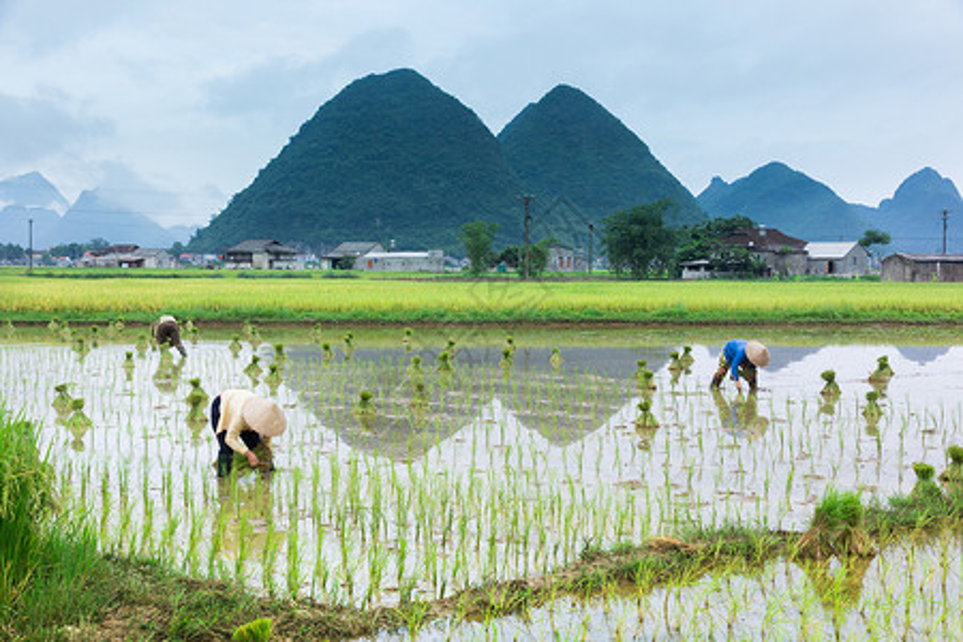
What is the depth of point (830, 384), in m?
9.059
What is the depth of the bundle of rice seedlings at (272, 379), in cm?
973.4
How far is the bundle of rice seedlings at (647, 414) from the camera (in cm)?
730.9
